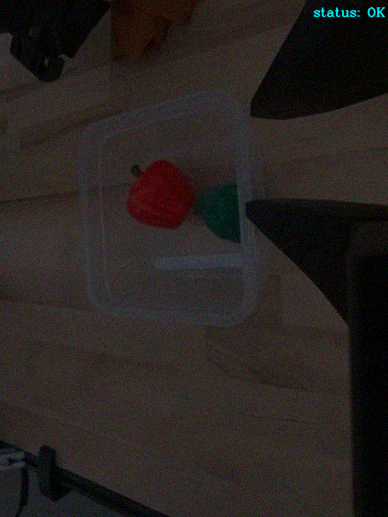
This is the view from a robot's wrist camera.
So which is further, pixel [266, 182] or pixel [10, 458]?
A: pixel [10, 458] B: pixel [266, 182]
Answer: A
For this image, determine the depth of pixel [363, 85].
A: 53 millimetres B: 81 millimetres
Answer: B
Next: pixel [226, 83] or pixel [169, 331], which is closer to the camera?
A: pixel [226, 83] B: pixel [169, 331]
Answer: A
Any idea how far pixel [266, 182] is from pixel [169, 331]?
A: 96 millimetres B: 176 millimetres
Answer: B
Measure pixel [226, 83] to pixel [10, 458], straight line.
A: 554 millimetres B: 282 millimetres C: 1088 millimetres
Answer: A
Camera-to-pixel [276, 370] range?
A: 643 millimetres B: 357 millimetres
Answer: B
